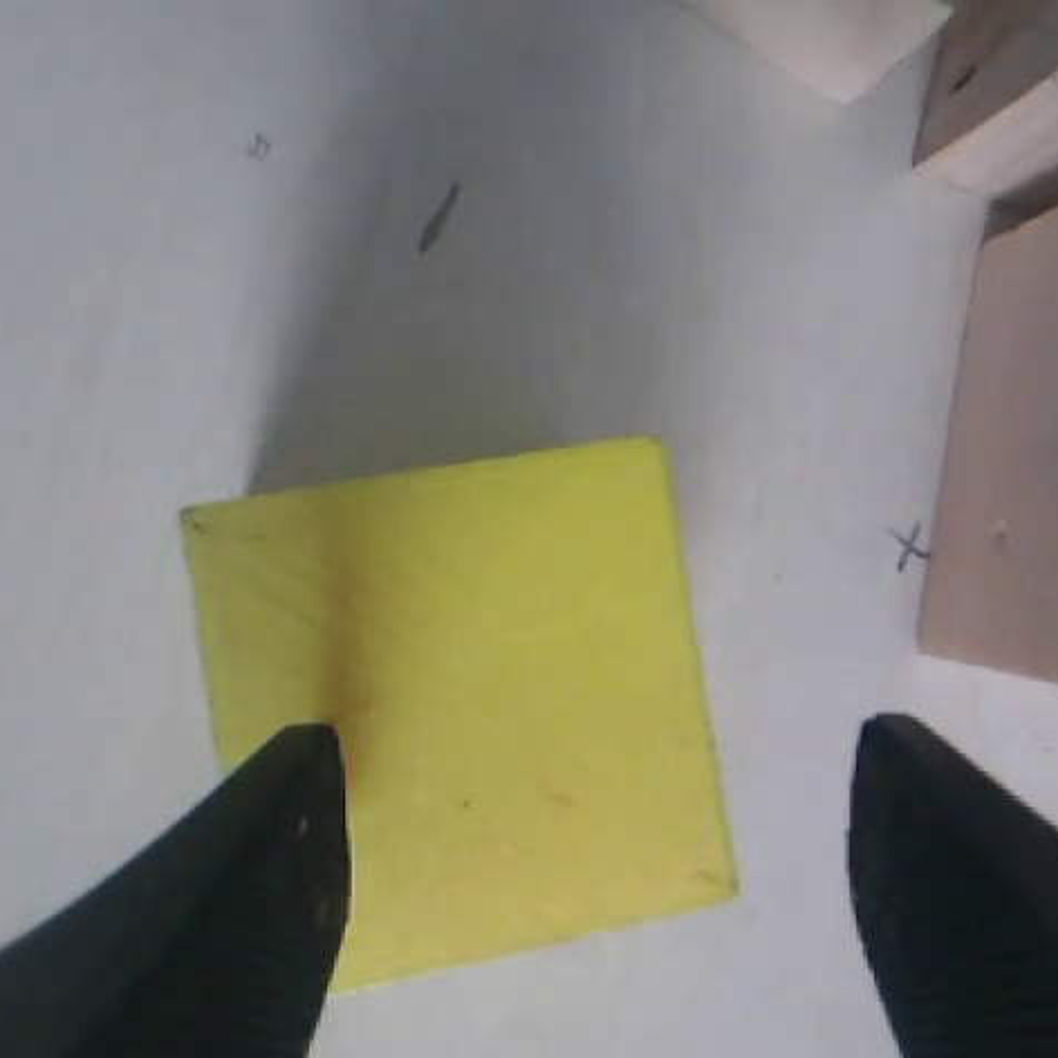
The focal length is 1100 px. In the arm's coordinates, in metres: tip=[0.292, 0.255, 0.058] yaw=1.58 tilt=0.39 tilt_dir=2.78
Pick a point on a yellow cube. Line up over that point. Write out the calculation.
Yellow cube: at (483, 617)
Going straight down, the gripper lands at: (573, 766)
Error right in the picture ≈ -0.012 m
Error up in the picture ≈ 0.018 m
Picture right, in the arm's axes = (cos(yaw), sin(yaw)) = (cos(1.58), sin(1.58)) = (-0.009, 1.000)
Picture up, in the arm's axes = (-sin(yaw), cos(yaw)) = (-1.000, -0.009)
Move = error right × picture right + error up × picture up = -0.012 × (-0.009, 1.000) + 0.018 × (-1.000, -0.009) = (-0.018, -0.012) m
Target = tip + move = (0.292, 0.255) + (-0.018, -0.012) = (0.274, 0.243) m
Distance to move = √((-0.018)² + (-0.012)²) = 0.022 m
Lined up before the move (within 0.02 m)? 0.022 ≥ 0.02, so no
